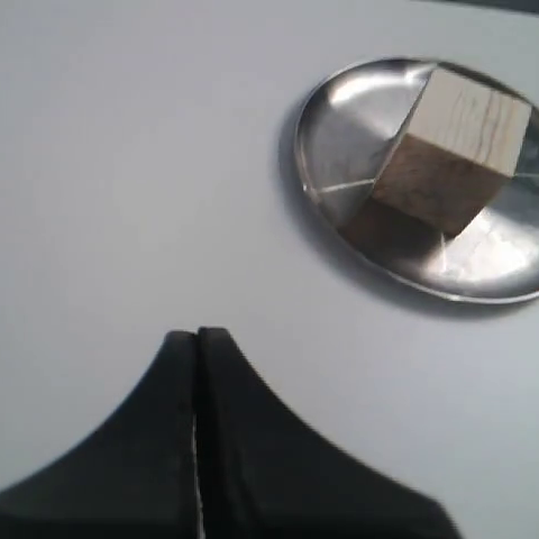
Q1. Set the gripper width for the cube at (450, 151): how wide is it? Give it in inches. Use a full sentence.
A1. From the image, the width of the cube at (450, 151) is estimated at 3.1 in.

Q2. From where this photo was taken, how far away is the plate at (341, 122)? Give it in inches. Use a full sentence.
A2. The plate at (341, 122) lies at roughly 19.9 in from the camera.

